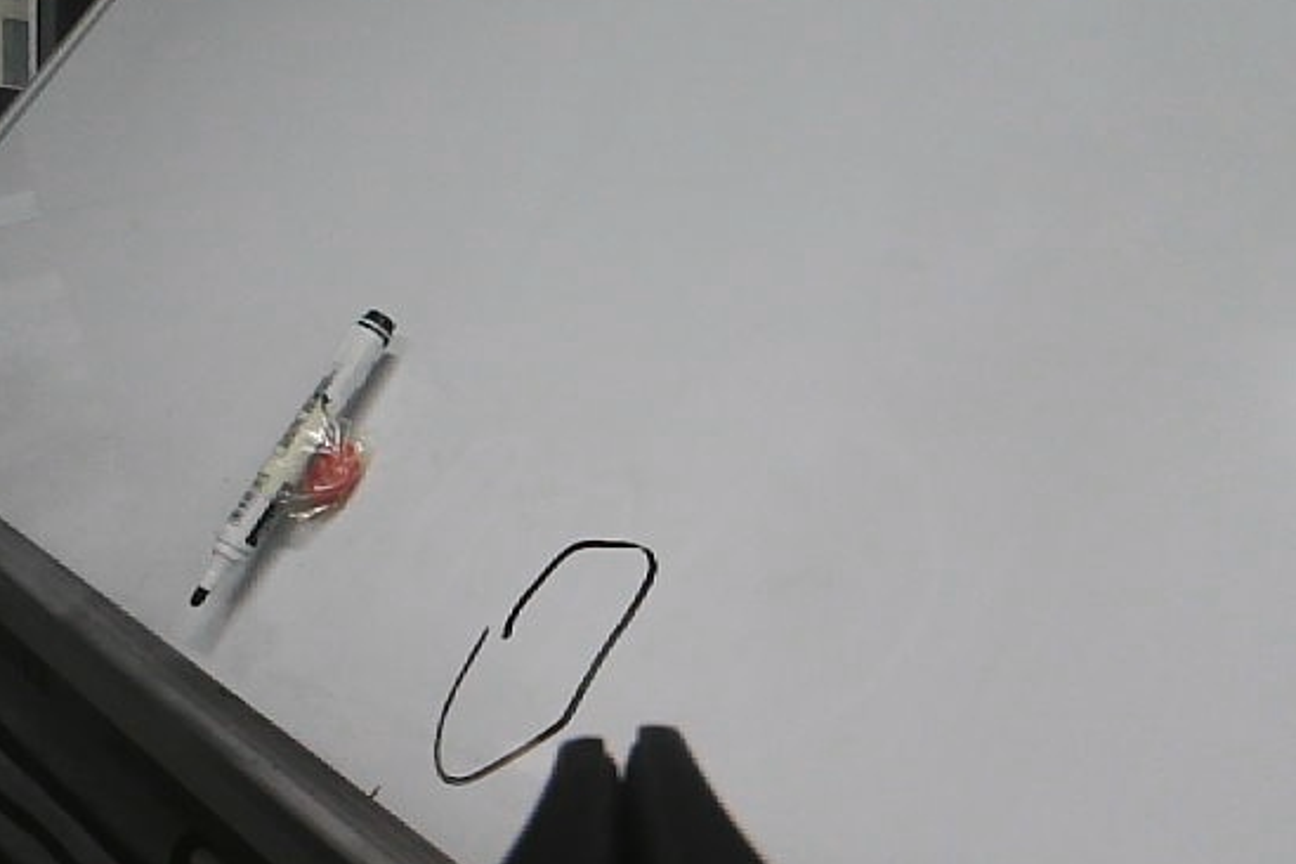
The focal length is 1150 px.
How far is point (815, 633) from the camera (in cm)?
34.6
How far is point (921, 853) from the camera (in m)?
0.304
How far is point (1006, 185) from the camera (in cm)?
38.5
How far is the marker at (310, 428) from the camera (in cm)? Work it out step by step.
Physical size ≈ 13.8 cm
Edge pixels: (194, 606), (385, 314)
Apparent size = √((385 − 194)² + (606 − 314)²) = 349 px
Depth = focal length × physical size / apparent size = 1150 × 13.8 / 349 = 45.5 cm
